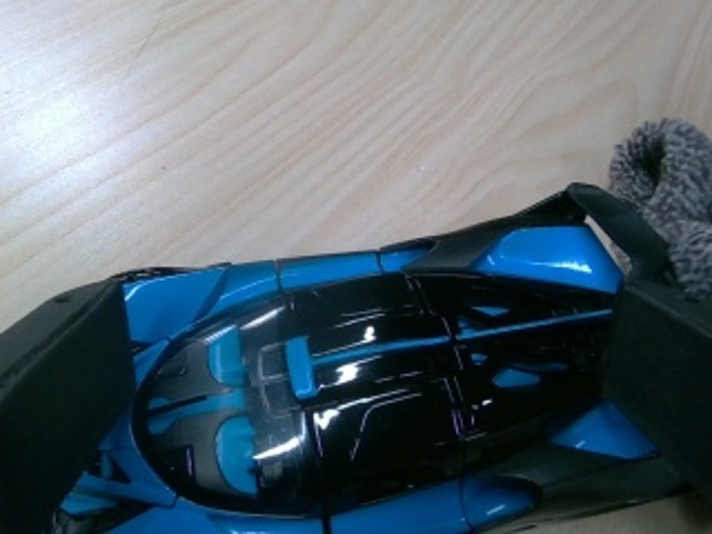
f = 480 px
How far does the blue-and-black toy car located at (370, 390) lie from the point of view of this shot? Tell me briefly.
Close to 9 centimetres.
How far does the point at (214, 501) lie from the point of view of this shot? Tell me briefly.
Close to 8 centimetres.
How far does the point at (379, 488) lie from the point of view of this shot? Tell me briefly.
Close to 9 centimetres.
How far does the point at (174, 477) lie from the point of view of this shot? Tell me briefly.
Close to 8 centimetres.
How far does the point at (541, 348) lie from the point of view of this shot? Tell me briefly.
Close to 10 centimetres.
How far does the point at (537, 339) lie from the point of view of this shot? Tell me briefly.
Close to 10 centimetres.
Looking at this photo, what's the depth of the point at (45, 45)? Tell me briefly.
About 19 centimetres.
